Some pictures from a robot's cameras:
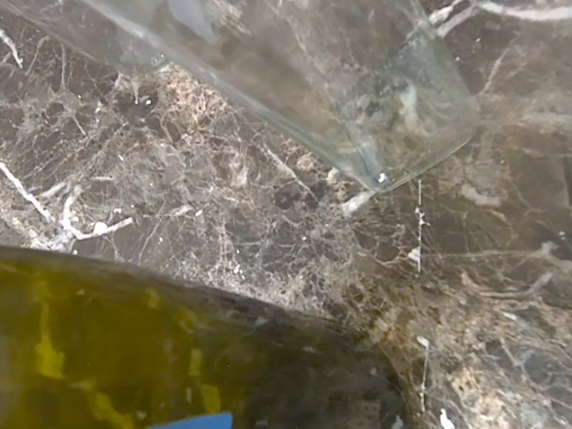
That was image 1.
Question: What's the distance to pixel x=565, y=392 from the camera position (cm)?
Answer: approx. 18.8 centimeters

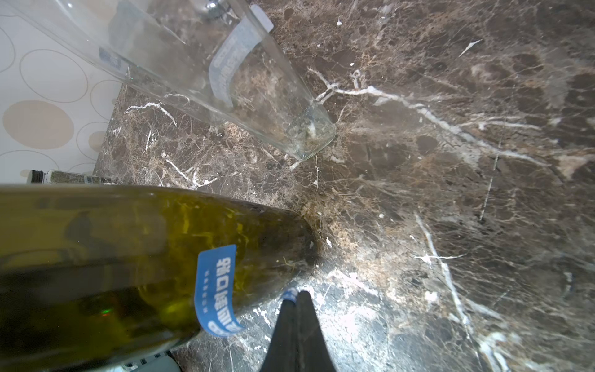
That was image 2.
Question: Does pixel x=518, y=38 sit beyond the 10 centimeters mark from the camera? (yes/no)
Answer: yes

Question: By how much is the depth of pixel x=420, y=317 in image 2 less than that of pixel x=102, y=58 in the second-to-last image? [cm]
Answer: 17.9 centimeters

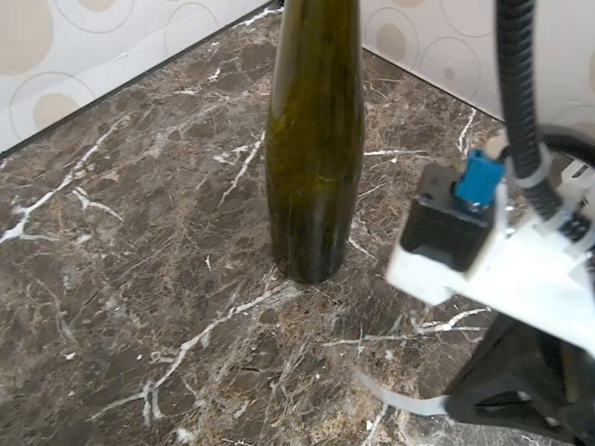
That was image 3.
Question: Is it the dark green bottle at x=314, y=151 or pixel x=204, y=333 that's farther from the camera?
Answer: pixel x=204, y=333

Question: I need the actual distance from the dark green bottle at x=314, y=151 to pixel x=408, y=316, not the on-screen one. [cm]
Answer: approx. 19.0 centimeters

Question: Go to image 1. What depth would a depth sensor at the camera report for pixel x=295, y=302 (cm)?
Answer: approx. 24.7 centimeters

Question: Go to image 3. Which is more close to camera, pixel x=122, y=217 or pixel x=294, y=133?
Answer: pixel x=294, y=133

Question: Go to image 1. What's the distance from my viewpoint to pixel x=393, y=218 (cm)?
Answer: approx. 23.2 centimeters

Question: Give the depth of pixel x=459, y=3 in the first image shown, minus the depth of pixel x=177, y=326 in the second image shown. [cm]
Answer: 14.5 centimeters

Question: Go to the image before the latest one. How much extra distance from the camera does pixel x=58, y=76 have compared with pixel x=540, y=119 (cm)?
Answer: approx. 33.5 centimeters

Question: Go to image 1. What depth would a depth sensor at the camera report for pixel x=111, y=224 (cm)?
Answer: approx. 31.6 centimeters

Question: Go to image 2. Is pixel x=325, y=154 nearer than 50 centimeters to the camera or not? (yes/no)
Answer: yes

